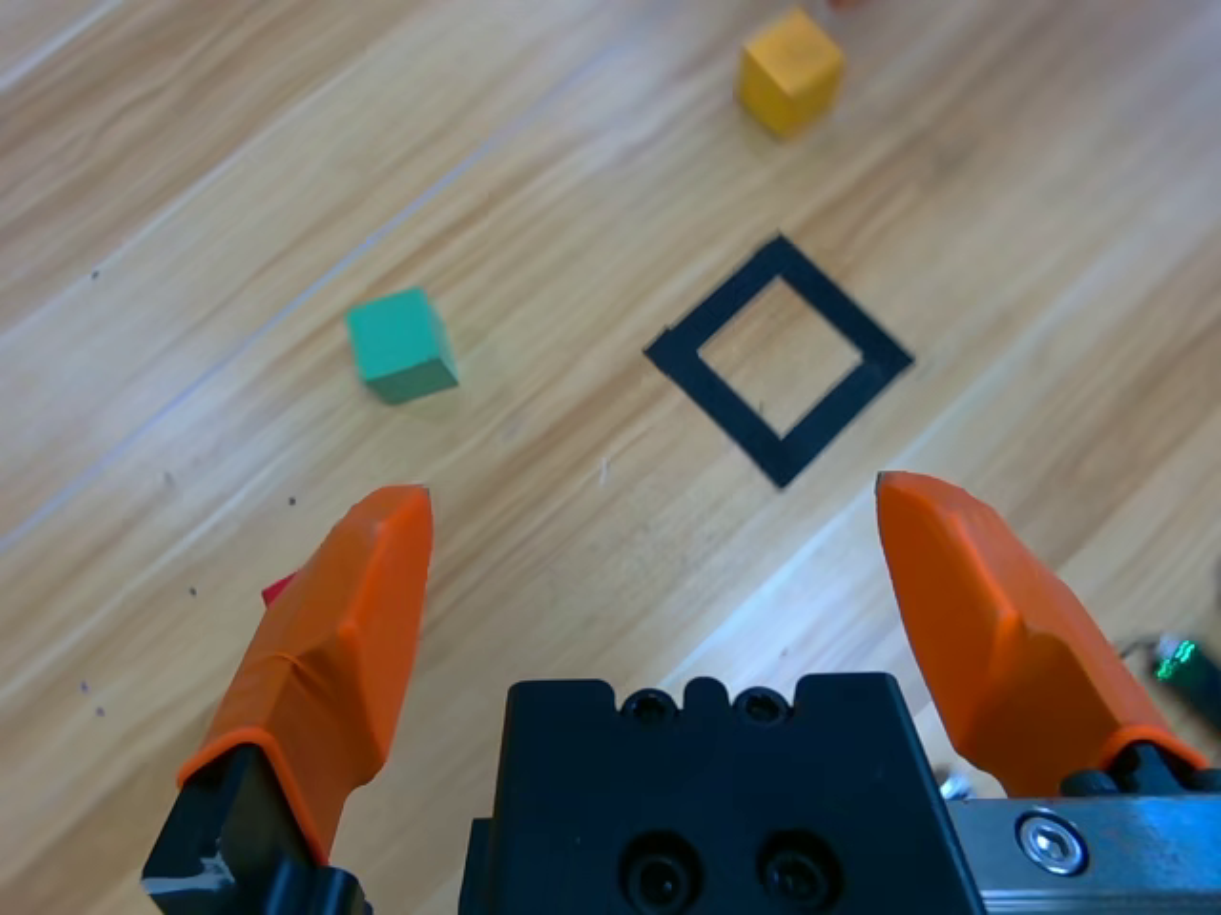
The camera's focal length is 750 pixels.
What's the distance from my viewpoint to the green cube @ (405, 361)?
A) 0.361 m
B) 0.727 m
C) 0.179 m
A) 0.361 m

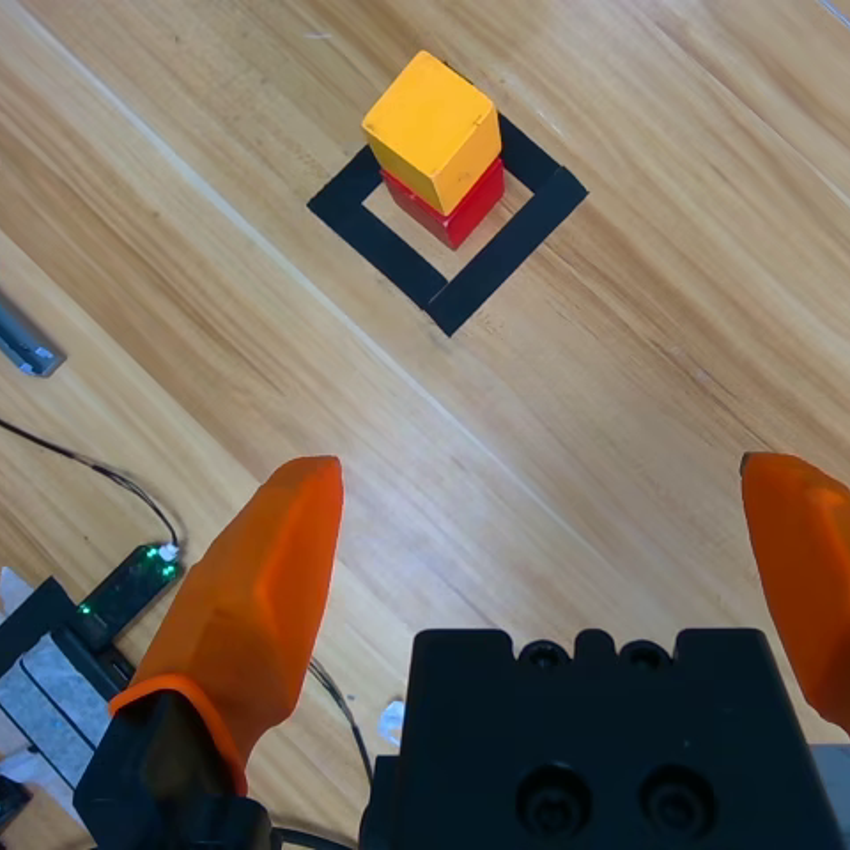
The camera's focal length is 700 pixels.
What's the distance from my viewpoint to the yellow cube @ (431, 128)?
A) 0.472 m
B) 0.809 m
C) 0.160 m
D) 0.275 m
D) 0.275 m

